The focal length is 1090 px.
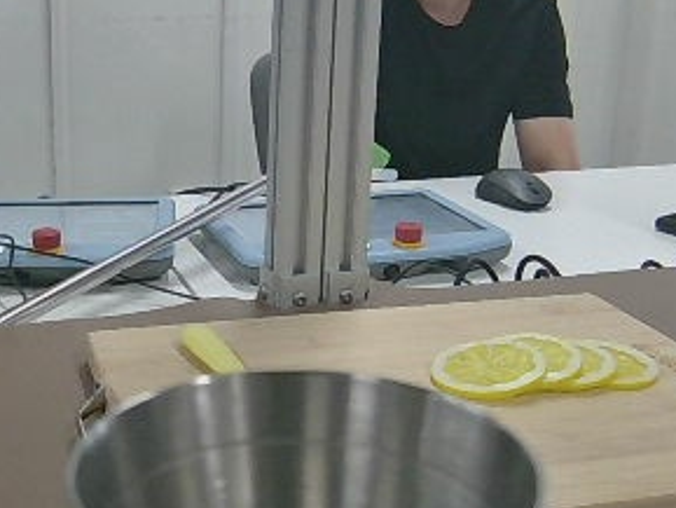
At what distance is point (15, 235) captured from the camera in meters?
1.086

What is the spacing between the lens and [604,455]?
508 millimetres

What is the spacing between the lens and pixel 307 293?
69.8 cm

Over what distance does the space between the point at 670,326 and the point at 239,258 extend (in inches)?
18.55

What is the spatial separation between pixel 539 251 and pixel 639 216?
22.5cm

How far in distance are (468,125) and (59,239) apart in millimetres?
847

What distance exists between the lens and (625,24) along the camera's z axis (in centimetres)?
271.3

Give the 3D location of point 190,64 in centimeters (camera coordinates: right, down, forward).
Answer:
(-35.6, -46.0, 261.1)

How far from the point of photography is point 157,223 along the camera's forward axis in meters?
1.165

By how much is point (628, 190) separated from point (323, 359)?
1.020 meters

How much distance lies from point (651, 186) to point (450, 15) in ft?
1.277

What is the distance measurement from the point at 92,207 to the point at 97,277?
25.9cm

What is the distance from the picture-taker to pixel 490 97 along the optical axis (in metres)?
1.720

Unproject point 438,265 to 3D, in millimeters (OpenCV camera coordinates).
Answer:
(100, 12, 1121)

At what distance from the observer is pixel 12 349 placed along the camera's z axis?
628 mm

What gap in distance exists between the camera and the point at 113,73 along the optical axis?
2.546 m

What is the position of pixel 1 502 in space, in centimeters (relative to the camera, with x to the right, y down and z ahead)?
(-14.8, 10.9, 46.6)

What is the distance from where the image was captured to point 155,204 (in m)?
1.237
